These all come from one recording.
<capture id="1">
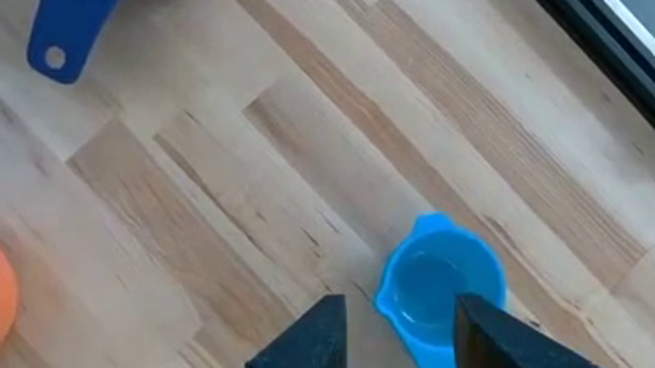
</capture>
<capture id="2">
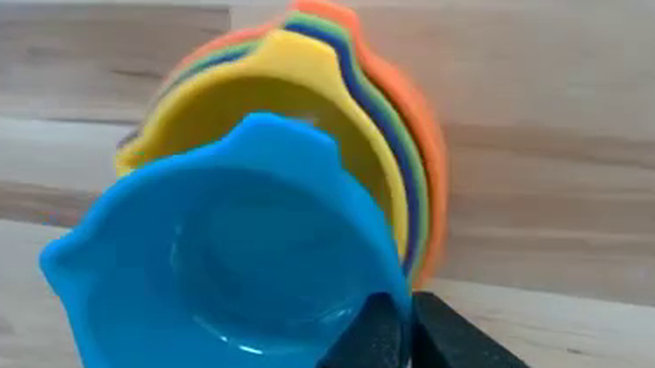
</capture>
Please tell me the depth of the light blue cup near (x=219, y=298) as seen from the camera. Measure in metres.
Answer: about 0.135 m
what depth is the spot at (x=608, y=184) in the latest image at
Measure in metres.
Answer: about 0.174 m
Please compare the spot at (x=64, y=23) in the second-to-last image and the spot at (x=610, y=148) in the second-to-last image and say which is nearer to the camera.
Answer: the spot at (x=64, y=23) in the second-to-last image
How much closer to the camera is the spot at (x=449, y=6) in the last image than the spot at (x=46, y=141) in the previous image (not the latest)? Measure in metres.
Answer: 0.147 m
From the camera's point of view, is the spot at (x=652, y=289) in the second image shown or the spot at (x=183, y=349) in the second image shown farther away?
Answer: the spot at (x=652, y=289) in the second image shown
